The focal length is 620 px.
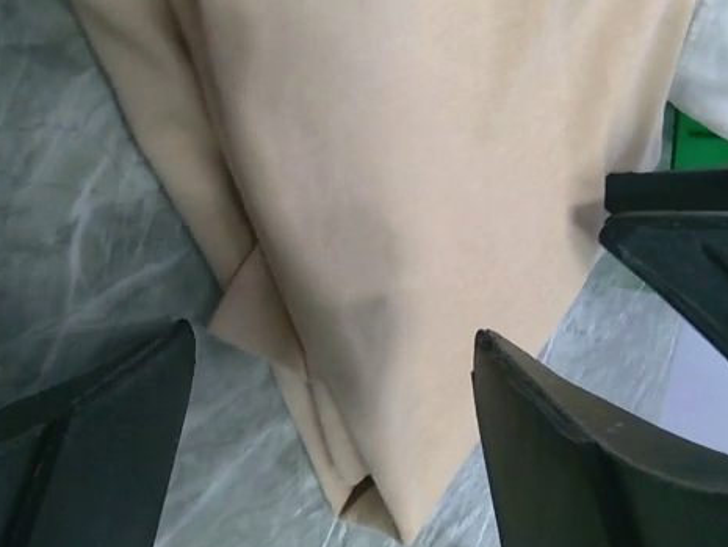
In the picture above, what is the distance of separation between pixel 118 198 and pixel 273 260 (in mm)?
36

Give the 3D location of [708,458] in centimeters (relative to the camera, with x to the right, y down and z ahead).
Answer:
(4.2, 2.3, 7.5)

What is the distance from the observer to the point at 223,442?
173mm

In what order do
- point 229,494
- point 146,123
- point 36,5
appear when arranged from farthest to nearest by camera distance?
point 229,494 > point 146,123 > point 36,5

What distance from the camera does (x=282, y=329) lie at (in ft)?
0.522

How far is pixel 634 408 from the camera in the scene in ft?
1.993

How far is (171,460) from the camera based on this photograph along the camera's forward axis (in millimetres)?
134

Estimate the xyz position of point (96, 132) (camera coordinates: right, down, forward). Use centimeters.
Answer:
(-5.4, -2.9, 12.3)

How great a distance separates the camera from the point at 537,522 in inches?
3.84

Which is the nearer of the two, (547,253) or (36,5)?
(36,5)

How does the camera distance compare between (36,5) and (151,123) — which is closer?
(36,5)

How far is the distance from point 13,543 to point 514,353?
3.56 inches

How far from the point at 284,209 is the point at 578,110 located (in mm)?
157

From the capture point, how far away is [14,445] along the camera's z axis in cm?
7.5

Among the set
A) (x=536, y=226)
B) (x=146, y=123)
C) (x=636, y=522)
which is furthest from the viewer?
(x=536, y=226)

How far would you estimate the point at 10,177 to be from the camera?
11.2cm

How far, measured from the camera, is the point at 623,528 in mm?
67

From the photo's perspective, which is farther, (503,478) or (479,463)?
(479,463)

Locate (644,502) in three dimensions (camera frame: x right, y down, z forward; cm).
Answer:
(2.8, 2.3, 6.2)

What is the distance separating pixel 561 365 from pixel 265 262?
11.51 inches

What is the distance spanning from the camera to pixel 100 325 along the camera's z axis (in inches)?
5.27

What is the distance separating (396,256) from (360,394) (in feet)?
0.130

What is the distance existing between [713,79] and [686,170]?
0.160 metres
